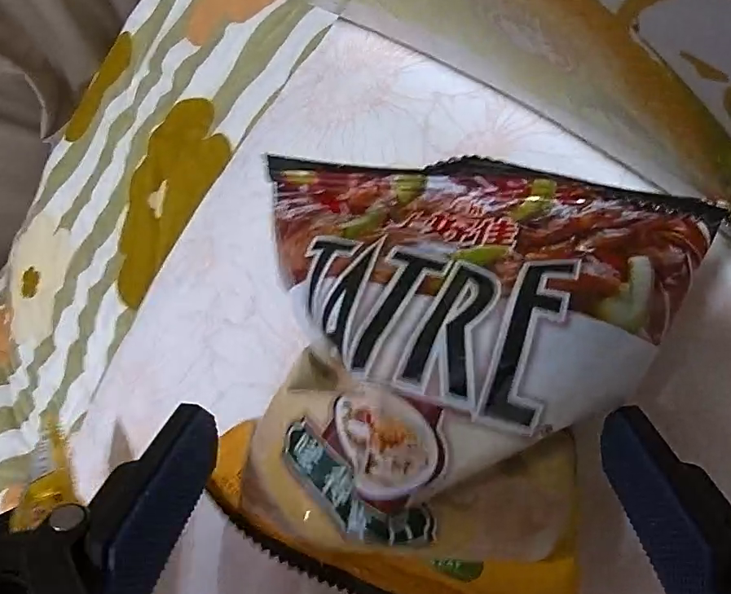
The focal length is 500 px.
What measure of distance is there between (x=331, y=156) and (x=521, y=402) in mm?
157

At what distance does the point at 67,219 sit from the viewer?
0.84 metres

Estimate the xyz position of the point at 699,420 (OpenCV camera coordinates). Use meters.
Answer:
(0.090, 0.035, 0.111)

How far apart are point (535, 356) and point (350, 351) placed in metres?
0.04

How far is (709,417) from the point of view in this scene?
4.32 inches

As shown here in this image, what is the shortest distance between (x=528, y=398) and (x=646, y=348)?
0.088 ft

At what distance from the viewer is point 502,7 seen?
0.09 m

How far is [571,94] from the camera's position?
11.1 cm

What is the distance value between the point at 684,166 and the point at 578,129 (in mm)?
46

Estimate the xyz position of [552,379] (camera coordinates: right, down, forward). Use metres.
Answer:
(0.033, 0.015, 0.084)

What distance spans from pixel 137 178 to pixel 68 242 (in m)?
0.25

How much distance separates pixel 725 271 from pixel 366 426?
0.11 meters

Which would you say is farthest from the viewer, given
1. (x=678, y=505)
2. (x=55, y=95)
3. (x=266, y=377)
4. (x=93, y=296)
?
(x=55, y=95)

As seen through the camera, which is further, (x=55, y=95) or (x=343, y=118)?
(x=55, y=95)

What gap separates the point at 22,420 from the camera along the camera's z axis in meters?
0.82

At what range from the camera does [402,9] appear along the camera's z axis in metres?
0.14

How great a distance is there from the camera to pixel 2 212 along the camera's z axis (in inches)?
44.90

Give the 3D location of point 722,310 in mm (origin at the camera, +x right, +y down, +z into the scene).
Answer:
(99, 5, 113)

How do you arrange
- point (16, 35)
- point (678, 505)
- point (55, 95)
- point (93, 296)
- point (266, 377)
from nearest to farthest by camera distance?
point (678, 505) < point (266, 377) < point (93, 296) < point (16, 35) < point (55, 95)

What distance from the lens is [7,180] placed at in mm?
1095

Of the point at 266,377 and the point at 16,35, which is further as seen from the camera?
the point at 16,35

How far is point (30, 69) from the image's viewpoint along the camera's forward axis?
0.90 m

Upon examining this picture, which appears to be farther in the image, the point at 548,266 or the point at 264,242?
the point at 264,242
